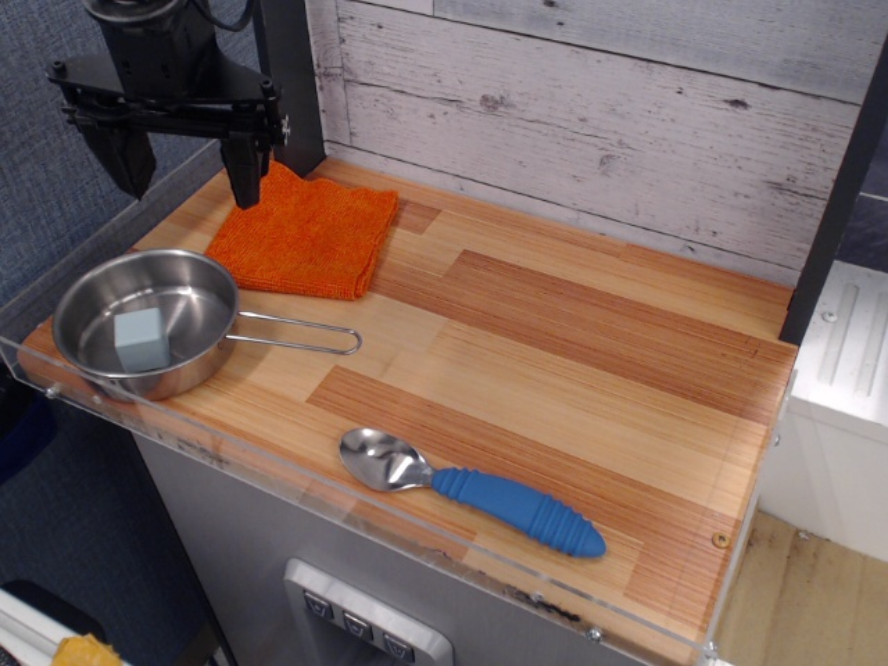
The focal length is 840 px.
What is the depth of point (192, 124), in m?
0.373
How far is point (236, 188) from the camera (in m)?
0.392
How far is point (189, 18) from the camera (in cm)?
34.4
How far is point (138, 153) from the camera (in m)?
0.401
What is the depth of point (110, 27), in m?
0.315
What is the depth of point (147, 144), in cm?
41.1
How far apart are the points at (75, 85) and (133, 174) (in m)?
0.052
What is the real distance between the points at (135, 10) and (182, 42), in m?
0.027
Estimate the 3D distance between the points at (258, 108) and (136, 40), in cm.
5.8
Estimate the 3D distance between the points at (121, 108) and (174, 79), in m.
0.046
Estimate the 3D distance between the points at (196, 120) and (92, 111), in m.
0.045
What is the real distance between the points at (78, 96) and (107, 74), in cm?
2.3
